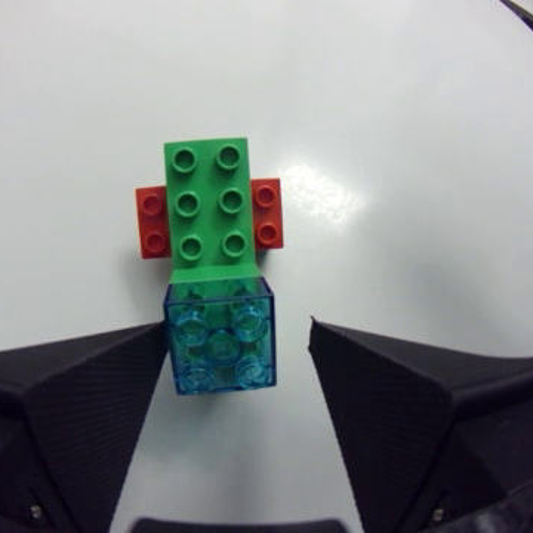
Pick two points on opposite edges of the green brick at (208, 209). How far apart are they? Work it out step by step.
True size ≈ 3.0 cm
Edge pixels: (168, 212), (250, 207)
Apparent size = √((250 − 168)² + (212 − 207)²) = 82 px
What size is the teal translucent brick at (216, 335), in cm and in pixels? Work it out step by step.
True size ≈ 3.1 cm
Edge pixels: (170, 340), (273, 331)
Apparent size = √((273 − 170)² + (340 − 331)²) = 103 px
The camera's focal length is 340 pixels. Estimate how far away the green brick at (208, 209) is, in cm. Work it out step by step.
Depth = focal length × true size / apparent size = 340 × 3.0 / 82 = 12.4 cm
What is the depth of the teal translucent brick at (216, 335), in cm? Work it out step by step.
Depth = focal length × true size / apparent size = 340 × 3.1 / 103 = 10.2 cm
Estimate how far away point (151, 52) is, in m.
0.228
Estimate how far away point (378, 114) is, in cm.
21.3
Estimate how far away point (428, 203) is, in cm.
18.8
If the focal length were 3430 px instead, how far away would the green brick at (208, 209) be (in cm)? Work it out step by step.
Depth = focal length × true size / apparent size = 3430 × 3.0 / 82 = 125.5 cm
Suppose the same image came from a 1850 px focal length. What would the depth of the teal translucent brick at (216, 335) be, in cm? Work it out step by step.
Depth = focal length × true size / apparent size = 1850 × 3.1 / 103 = 55.7 cm
